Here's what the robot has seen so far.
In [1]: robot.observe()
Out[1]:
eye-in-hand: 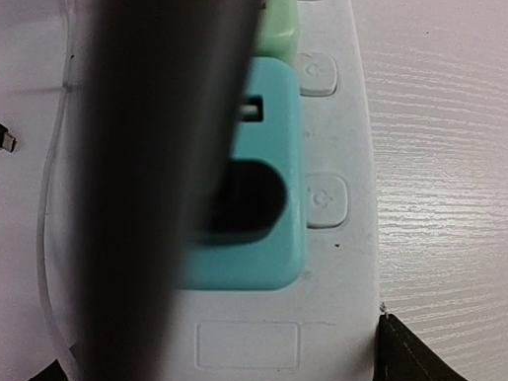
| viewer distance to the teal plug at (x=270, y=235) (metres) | 0.084 |
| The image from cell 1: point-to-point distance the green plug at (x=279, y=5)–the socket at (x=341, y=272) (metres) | 0.088 |
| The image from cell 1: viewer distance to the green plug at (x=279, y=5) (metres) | 0.101 |
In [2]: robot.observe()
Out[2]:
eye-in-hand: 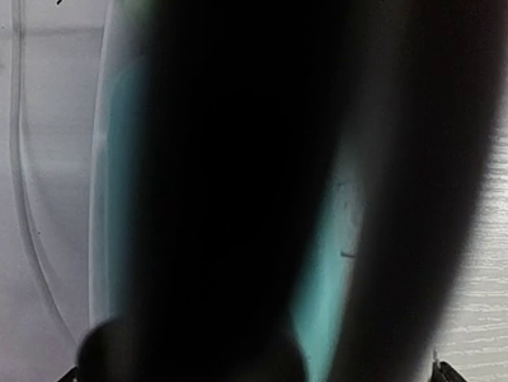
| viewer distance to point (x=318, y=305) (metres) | 0.089 |
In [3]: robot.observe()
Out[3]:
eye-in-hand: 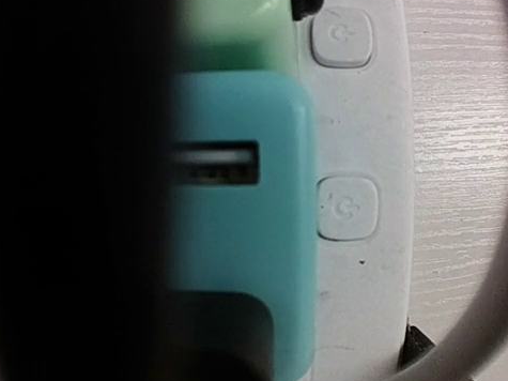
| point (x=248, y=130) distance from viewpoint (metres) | 0.039 |
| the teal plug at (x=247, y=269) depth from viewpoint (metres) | 0.042 |
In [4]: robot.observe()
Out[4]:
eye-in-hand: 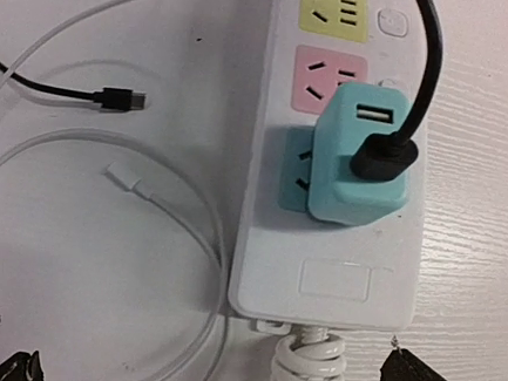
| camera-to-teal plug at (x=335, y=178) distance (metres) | 0.115 |
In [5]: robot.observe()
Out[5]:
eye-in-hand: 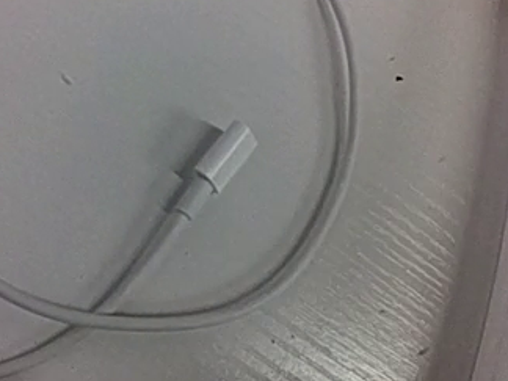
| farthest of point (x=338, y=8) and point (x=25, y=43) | point (x=338, y=8) |
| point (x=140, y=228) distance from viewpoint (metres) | 0.113 |
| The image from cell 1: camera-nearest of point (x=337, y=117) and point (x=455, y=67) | point (x=337, y=117) |
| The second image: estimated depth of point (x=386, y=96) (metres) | 0.109 |
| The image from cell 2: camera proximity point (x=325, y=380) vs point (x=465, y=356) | point (x=325, y=380) |
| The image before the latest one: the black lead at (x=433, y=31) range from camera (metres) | 0.075 |
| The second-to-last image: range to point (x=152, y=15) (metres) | 0.203 |
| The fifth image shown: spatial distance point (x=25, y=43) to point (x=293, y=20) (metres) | 0.070 |
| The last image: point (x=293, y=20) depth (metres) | 0.138 |
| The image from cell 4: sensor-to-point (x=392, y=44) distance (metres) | 0.179 |
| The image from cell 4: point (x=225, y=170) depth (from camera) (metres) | 0.190 |
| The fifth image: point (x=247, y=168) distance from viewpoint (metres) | 0.123 |
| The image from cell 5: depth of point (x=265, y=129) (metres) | 0.127 |
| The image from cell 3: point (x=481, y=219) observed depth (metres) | 0.103 |
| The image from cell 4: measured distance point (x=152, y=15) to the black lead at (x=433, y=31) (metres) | 0.172 |
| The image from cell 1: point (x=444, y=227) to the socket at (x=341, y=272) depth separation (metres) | 0.031 |
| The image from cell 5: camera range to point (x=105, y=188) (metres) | 0.113 |
